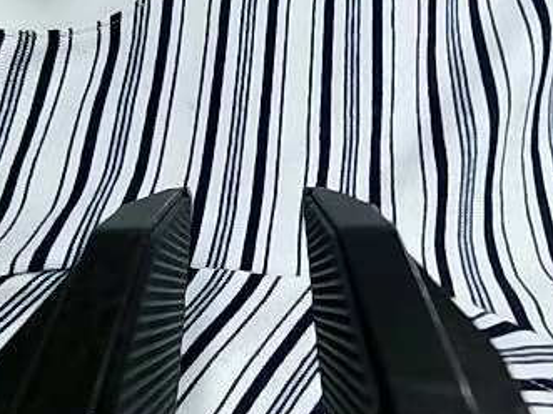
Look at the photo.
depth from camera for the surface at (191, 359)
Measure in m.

0.136

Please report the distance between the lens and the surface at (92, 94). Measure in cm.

15.5

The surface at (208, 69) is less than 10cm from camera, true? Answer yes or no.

No.

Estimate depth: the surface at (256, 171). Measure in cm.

15.2

